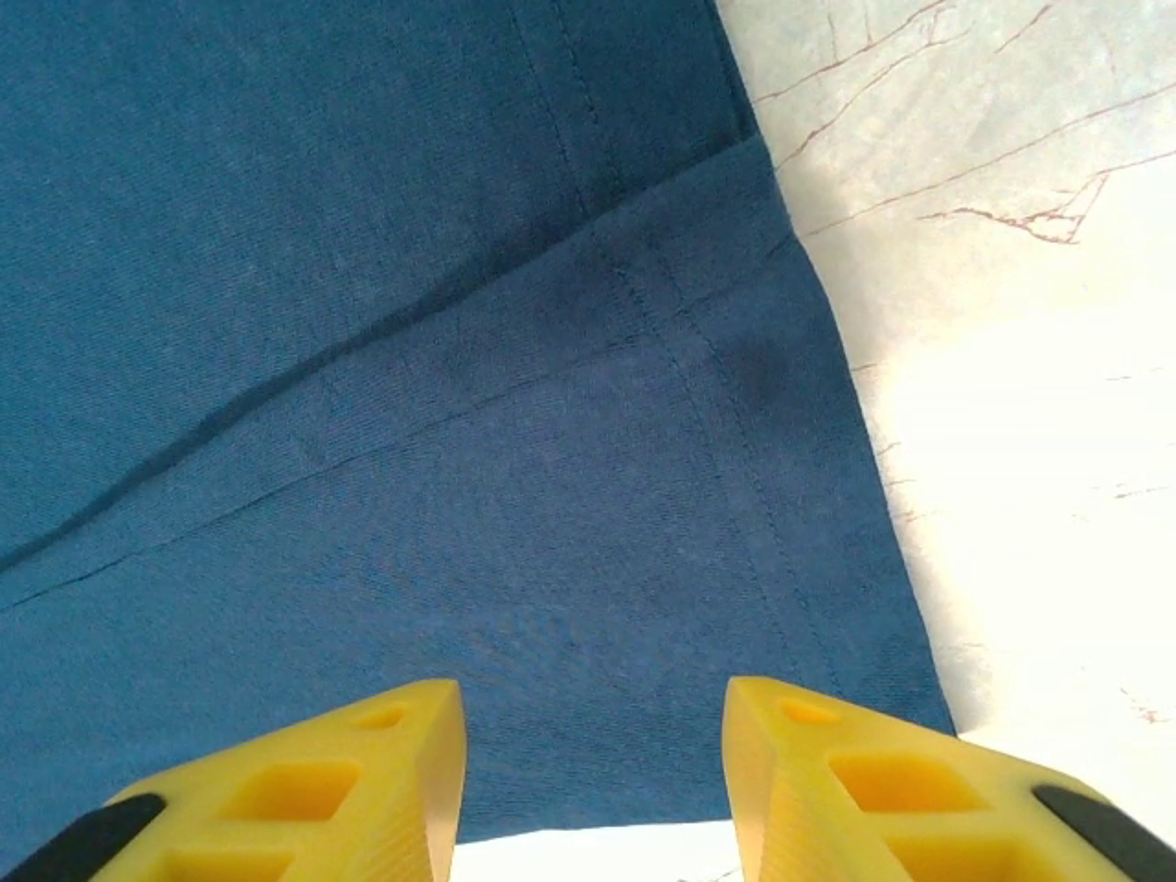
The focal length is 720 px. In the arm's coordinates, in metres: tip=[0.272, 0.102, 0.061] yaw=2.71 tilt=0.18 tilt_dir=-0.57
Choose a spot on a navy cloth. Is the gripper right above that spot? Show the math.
Navy cloth: pixel (423, 359)
Spot straight below the gripper: (634, 518)
Gap right in the picture ~ -0.036 m
Gap up in the picture ~ 0.032 m
Picture right, in the arm's axes = (cos(yaw), sin(yaw)) = (cos(2.71), sin(2.71)) = (-0.908, 0.418)
Picture up, in the arm's axes = (-sin(yaw), cos(yaw)) = (-0.418, -0.908)
Move = gap right * picture right + gap up * picture up = -0.036 * (-0.908, 0.418) + 0.032 * (-0.418, -0.908) = (0.019, -0.044) m
Target = tip + move = (0.272, 0.102) + (0.019, -0.044) = (0.291, 0.058) m
Distance to move = sqrt(0.019**2 + (-0.044)**2) = 0.048 m
Lined up (within 0.02 m)? 0.048 >= 0.02, so no
